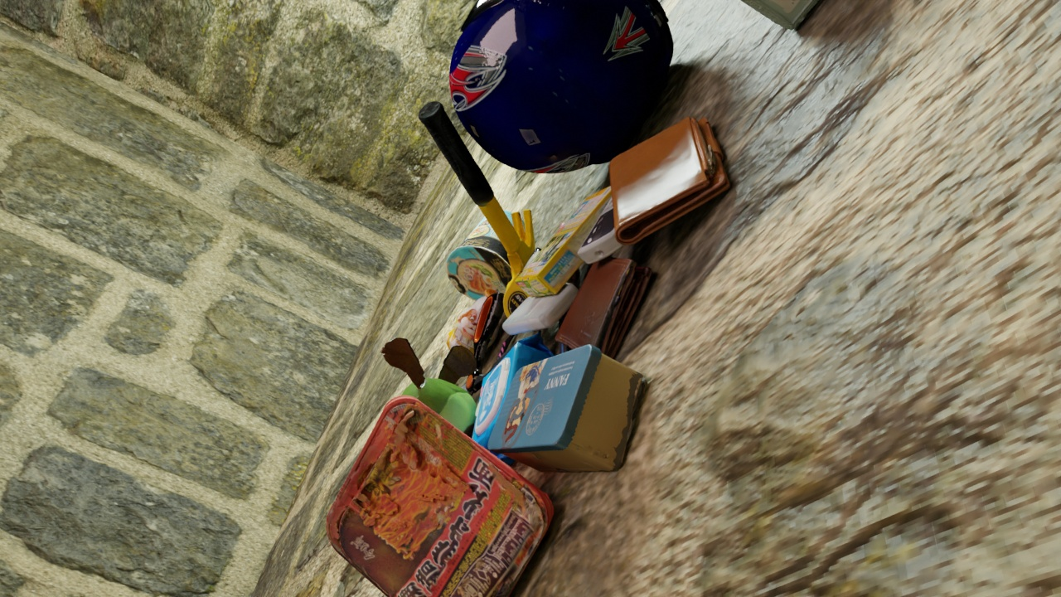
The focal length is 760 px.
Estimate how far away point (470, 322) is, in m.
1.057
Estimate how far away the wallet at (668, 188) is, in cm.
68.7
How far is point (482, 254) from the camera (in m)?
1.103
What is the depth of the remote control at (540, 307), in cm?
84.2
